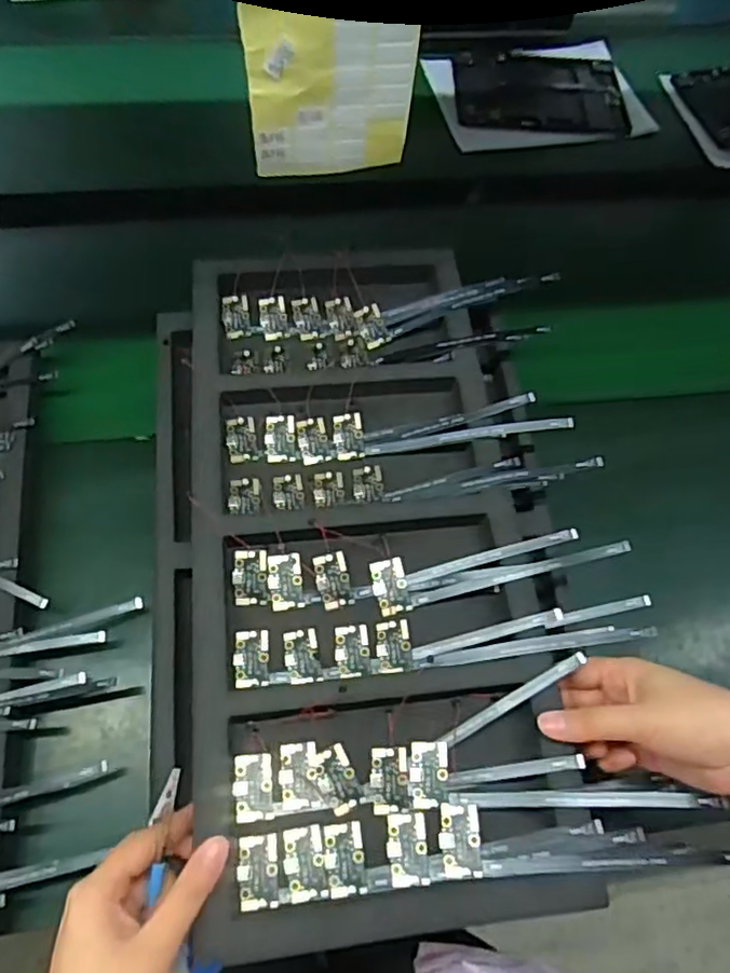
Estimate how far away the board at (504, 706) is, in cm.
40.3
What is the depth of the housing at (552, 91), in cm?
90.9
